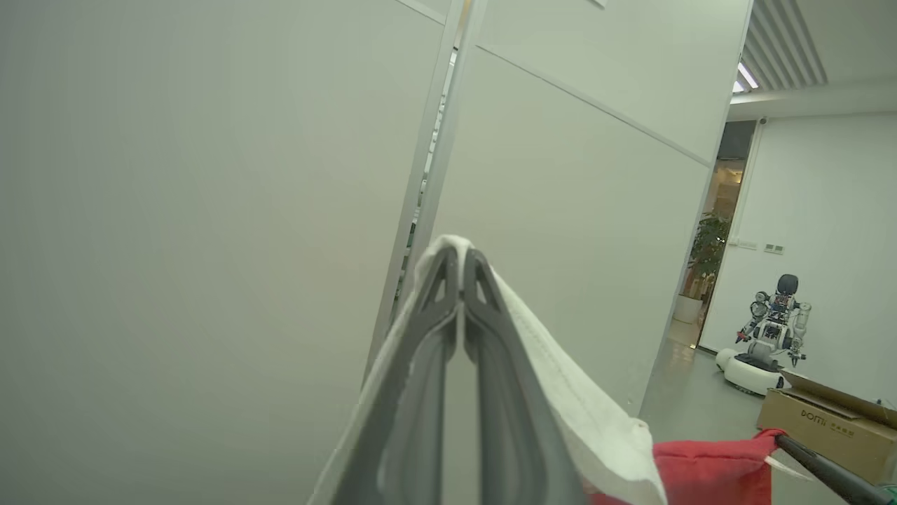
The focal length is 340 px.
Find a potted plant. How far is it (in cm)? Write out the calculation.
Position in the image: (708, 247)
Opposite edges: (686, 322), (718, 214)
Span in pixels = √((718 − 686)² + (322 − 214)²) = 113 px
True span ≈ 141.7 cm
Depth = focal length × true span ÷ span in pixels = 340 × 141.7 ÷ 113 = 426.4 cm
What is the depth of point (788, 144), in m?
3.75
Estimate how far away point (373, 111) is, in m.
0.67
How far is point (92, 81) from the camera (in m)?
0.47
